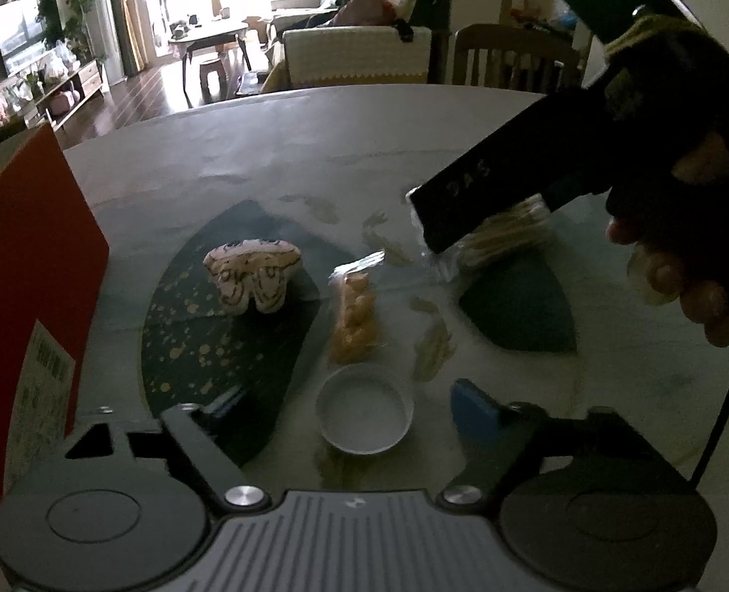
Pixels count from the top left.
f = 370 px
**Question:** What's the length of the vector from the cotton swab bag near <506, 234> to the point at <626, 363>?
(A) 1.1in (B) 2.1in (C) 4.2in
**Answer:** C

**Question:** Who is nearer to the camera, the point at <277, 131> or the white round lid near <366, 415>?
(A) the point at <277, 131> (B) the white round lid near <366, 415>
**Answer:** B

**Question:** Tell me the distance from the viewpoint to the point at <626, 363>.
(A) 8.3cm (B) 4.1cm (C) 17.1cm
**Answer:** C

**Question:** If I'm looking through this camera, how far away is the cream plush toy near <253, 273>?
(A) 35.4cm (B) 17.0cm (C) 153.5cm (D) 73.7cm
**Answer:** B

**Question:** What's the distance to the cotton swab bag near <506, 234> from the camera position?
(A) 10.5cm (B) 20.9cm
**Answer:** B

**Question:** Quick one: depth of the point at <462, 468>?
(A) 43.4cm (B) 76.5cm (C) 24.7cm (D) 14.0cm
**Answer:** D

